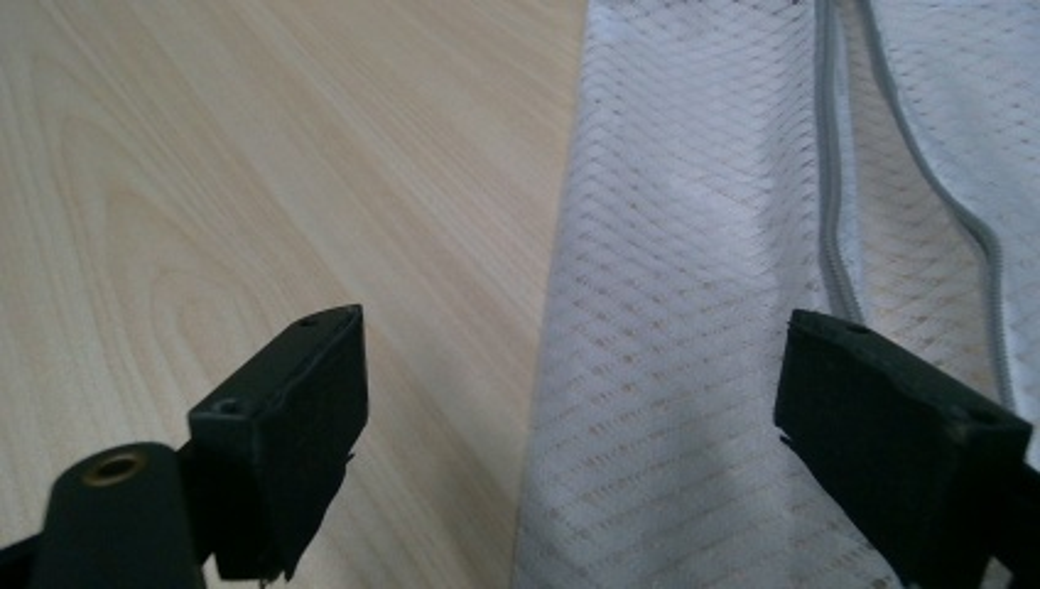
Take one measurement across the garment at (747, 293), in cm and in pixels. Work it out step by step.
True size: about 12.3 cm
Edge pixels: (550, 293), (1028, 293)
Size in the image = 1028 - 550 = 478 px
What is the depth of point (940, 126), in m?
0.164
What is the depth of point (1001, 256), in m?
0.141
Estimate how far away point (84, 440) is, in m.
0.125
